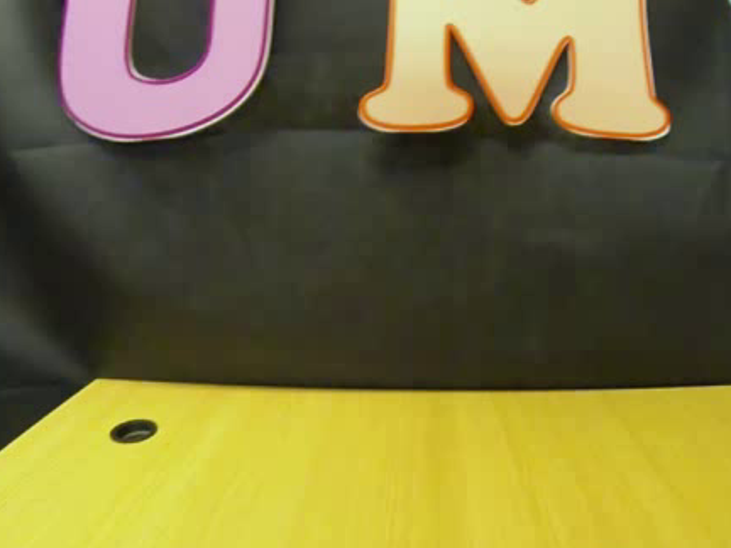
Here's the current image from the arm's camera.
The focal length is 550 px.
Pixel (303, 455) and pixel (599, 405): which of them is farther from the lens? -> Pixel (599, 405).
camera to pixel (214, 122) distance pls
(Unit: inches) -> About 21.7 inches.
What's the range from the camera to pixel (582, 369) in inches? -> About 24.3 inches.
Give me the depth of pixel (408, 83). (Unit: inches) -> About 21.2 inches.
How far into the scene is pixel (670, 119), counting from the camera in inches? -> About 21.0 inches.
